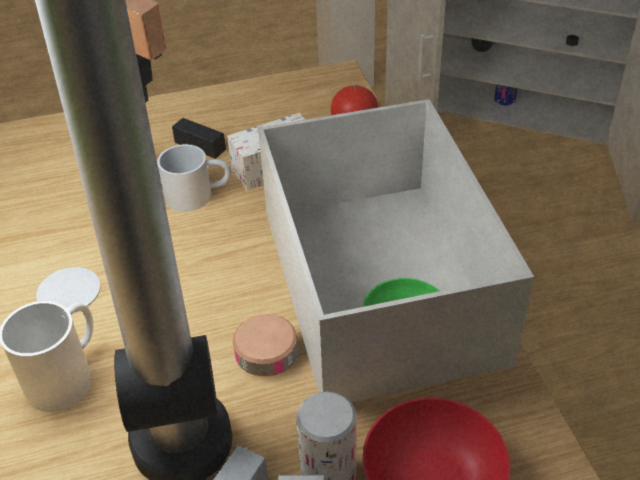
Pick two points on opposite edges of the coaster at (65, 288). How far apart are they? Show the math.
Physical span ≈ 9.0 cm
Edges: (38, 288), (99, 288)
Span in pixels = 99 - 38 = 61 px
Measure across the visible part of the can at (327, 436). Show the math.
Physical span ≈ 6.3 cm
Edges: (298, 436), (356, 436)
Span in pixels = 356 - 298 = 58 px
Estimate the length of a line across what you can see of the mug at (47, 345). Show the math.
Physical span ≈ 14.1 cm
Edges: (47, 301), (47, 411)
Span in pixels = 411 - 301 = 110 px
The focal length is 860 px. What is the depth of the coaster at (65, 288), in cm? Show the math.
Distance from the camera = focal length × physical span / span in pixels = 860 × 9.0 / 61 = 126.9 cm
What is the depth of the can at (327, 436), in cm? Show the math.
Distance from the camera = focal length × physical span / span in pixels = 860 × 6.3 / 58 = 93.4 cm
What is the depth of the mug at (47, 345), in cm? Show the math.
Distance from the camera = focal length × physical span / span in pixels = 860 × 14.1 / 110 = 110.2 cm
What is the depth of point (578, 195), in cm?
235.1
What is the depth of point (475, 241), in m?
1.172
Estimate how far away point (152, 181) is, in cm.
79.7
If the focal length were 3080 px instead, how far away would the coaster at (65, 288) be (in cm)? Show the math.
Distance from the camera = focal length × physical span / span in pixels = 3080 × 9.0 / 61 = 454.4 cm
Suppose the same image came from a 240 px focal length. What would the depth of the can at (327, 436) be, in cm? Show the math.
Distance from the camera = focal length × physical span / span in pixels = 240 × 6.3 / 58 = 26.1 cm
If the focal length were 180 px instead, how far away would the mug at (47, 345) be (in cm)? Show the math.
Distance from the camera = focal length × physical span / span in pixels = 180 × 14.1 / 110 = 23.1 cm
